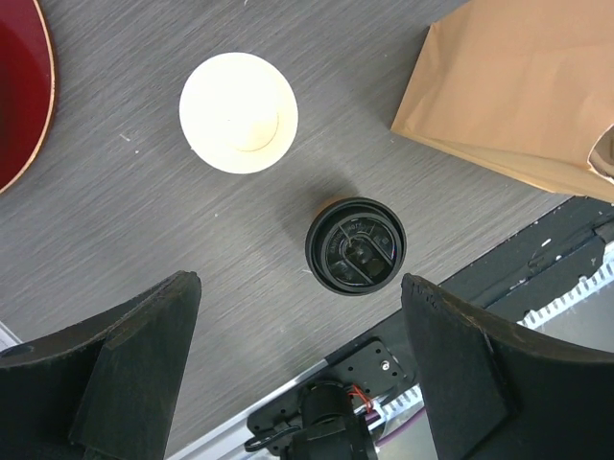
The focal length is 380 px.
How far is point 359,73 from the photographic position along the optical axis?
382 millimetres

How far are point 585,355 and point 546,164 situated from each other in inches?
5.72

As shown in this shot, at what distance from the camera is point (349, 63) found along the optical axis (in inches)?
14.91

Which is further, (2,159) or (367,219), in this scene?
(2,159)

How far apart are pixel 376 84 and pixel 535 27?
0.192 metres

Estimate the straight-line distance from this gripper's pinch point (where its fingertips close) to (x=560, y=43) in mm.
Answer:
174

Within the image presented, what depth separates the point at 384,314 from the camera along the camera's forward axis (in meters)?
0.454

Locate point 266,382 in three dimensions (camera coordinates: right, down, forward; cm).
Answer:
(-5.1, 18.7, 46.5)

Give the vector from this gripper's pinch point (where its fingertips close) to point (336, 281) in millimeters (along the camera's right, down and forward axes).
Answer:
(27, 23, 170)

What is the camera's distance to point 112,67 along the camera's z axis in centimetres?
36.3

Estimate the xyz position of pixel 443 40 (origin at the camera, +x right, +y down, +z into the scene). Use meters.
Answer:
(0.120, -0.168, 0.328)

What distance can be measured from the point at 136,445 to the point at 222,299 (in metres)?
0.345

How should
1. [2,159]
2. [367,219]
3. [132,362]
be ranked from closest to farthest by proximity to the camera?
[132,362] < [367,219] < [2,159]

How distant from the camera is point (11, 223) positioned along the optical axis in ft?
1.287

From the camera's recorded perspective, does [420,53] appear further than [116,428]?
Yes

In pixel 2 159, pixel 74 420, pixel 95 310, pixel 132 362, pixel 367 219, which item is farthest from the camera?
pixel 95 310

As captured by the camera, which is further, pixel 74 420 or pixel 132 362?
pixel 132 362

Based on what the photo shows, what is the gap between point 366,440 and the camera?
0.346 metres

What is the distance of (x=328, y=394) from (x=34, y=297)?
0.348 metres

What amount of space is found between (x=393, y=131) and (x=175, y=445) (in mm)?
467

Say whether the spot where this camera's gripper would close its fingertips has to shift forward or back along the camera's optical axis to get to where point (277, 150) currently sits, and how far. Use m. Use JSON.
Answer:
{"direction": "forward", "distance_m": 0.149}

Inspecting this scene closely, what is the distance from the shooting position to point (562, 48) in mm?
182

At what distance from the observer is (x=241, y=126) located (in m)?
0.367

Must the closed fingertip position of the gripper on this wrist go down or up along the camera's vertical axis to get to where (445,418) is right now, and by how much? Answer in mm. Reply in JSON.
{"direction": "down", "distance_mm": 33}

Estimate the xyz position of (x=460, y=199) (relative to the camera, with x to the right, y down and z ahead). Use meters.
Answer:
(0.172, -0.036, 0.424)

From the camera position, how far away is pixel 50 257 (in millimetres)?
405

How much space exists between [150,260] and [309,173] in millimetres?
199
